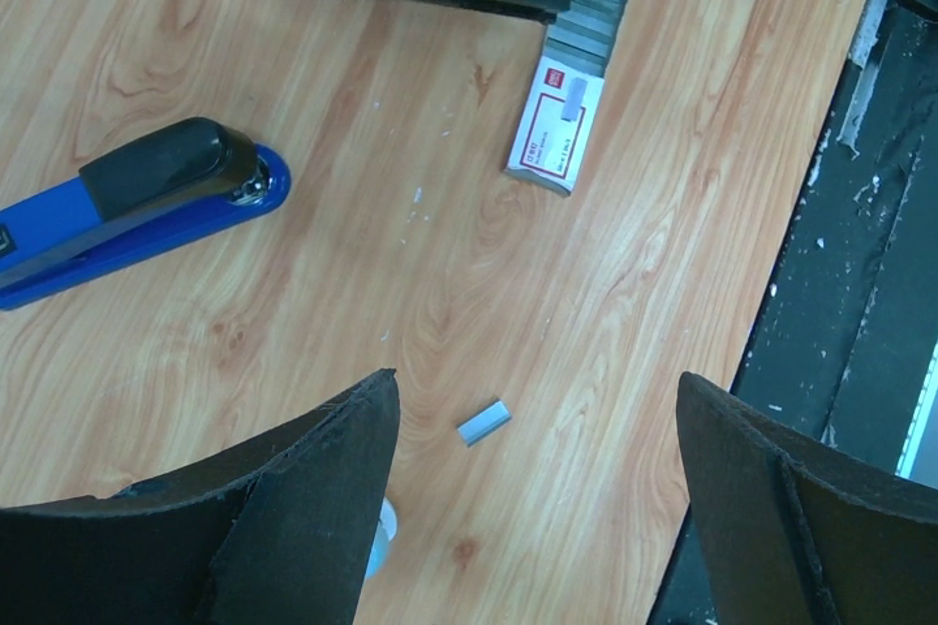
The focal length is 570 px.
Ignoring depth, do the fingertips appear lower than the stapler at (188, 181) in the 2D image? Yes.
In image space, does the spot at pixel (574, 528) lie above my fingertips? No.
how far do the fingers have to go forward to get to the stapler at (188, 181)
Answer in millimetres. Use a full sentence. To be level with the stapler at (188, 181), the gripper must still advance 114mm.
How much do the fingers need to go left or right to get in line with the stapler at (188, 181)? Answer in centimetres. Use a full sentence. To be in line with the stapler at (188, 181), the fingertips should slide 14.9cm to the left.
